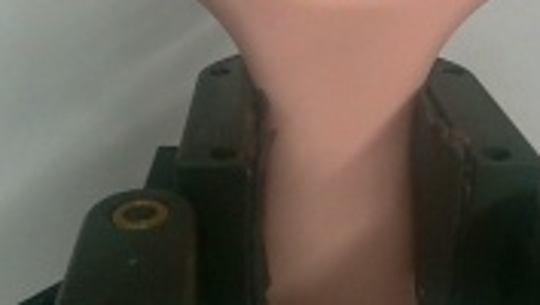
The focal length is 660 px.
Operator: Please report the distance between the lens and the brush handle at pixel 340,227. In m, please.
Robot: 0.081
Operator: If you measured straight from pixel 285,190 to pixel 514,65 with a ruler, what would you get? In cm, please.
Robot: 10.5
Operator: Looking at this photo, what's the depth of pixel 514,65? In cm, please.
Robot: 16.3
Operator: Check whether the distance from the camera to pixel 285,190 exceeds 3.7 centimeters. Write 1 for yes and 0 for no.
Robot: 1
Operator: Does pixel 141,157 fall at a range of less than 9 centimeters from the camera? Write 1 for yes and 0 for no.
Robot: 0
